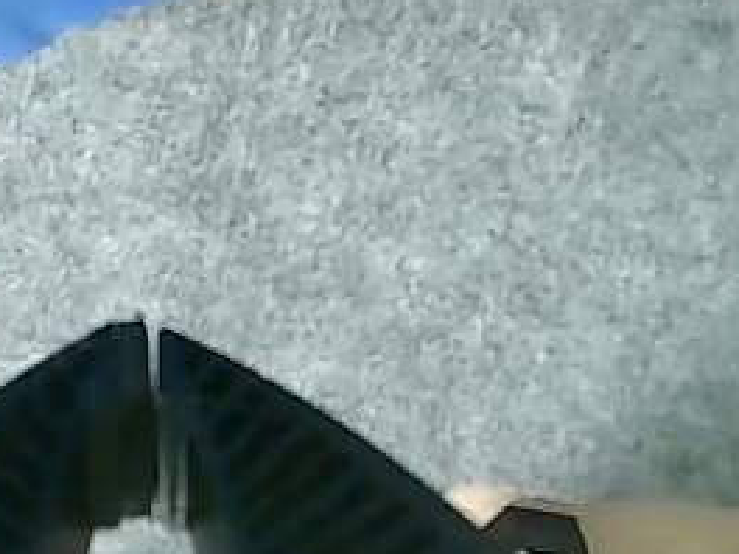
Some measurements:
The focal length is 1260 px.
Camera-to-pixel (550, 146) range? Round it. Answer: about 21 centimetres
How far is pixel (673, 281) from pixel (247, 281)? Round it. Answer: about 7 centimetres
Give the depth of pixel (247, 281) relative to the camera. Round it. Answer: about 21 centimetres
